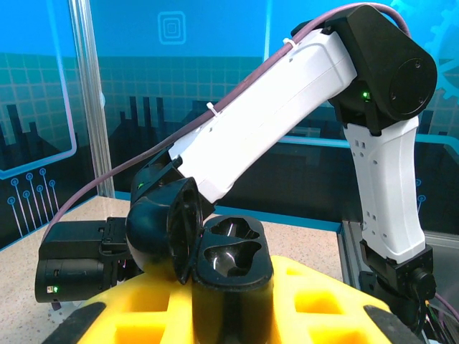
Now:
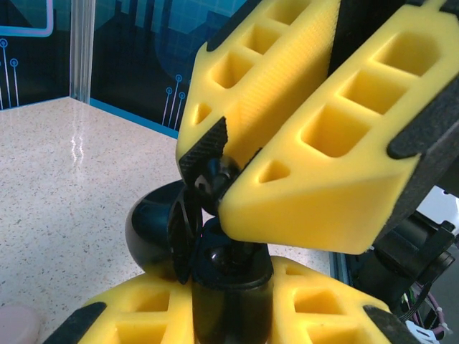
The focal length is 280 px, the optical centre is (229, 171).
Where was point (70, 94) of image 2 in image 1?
[98, 193]
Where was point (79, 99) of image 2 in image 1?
[106, 195]
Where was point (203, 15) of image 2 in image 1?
[189, 105]
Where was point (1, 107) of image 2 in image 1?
[47, 221]
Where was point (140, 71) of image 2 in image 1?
[150, 159]
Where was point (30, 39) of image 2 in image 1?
[61, 161]
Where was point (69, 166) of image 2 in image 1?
hidden
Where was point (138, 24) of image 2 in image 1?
[141, 124]
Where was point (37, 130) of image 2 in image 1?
hidden
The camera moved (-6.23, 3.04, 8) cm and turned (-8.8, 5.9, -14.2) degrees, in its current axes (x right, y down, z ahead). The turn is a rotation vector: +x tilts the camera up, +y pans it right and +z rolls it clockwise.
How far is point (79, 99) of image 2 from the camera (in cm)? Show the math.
Match in image 1: (106, 195)
Lens distortion: small
With the camera's turn undone = (106, 195) rotated by (8.8, -5.9, 14.2) degrees = (72, 116)
Parallax in y = 116 - 99 = 17 px
Pixels from centre = 116 - 171 = -55 px
Depth = (focal length · move down - pixels from centre · move ahead) / parallax = (280 · 3.04 - (-55) · 8) / 17 = (851.2 - (-440)) / 17 = 1291.2 / 17 = 76.0 cm
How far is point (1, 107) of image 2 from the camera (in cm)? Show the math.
Match in image 1: (47, 221)
Lens distortion: small
With the camera's turn undone = (47, 221) rotated by (8.8, -5.9, 14.2) degrees = (2, 127)
Parallax in y = 127 - 107 = 20 px
Pixels from centre = 127 - 171 = -44 px
Depth = (focal length · move down - pixels from centre · move ahead) / parallax = (280 · 3.04 - (-44) · 8) / 20 = (851.2 - (-352)) / 20 = 1203.2 / 20 = 60.2 cm
